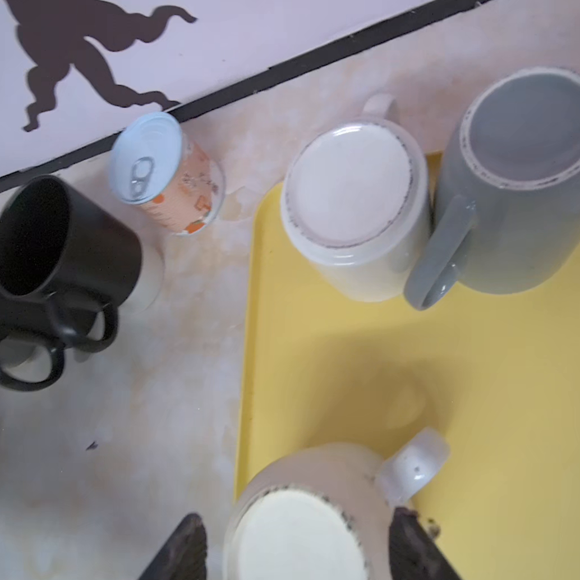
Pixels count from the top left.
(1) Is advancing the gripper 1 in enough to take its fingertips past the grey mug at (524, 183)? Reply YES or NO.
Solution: NO
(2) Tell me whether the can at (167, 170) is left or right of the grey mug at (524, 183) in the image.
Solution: Left
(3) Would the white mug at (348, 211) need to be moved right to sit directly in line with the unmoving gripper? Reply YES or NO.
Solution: NO
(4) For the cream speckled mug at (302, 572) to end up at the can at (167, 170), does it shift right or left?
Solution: Left
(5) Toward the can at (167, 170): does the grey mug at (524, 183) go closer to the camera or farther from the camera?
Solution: Farther
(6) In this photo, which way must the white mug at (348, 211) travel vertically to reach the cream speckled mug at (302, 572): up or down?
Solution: Down
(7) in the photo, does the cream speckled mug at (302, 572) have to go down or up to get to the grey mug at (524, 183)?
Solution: Up
